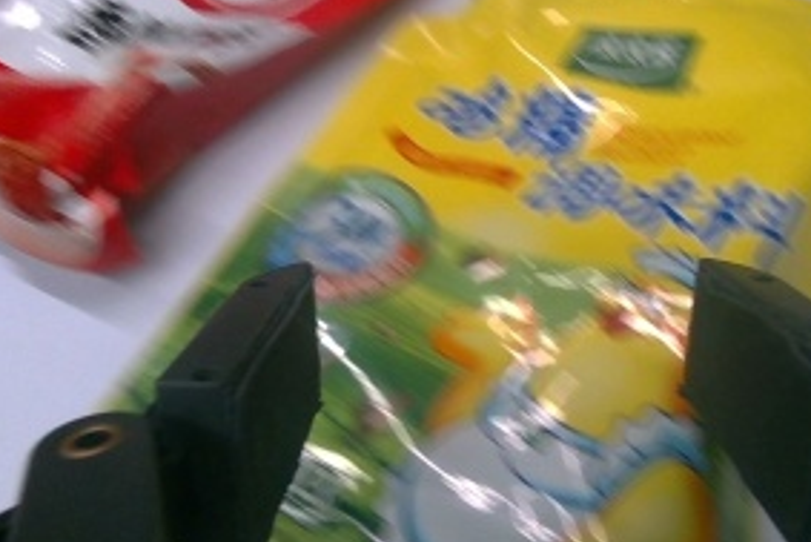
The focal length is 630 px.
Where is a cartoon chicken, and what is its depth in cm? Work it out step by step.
Pixel: (557, 509)
Edge pixels: (417, 452), (697, 441)
Size in the image = √((697 − 417)² + (452 − 441)²) = 280 px
Real size ≈ 4.9 cm
Distance from the camera = focal length × real size ÷ size in the image = 630 × 4.9 ÷ 280 = 11.0 cm
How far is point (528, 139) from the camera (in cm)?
15.9
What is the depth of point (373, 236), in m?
0.148
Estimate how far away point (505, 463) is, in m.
0.110
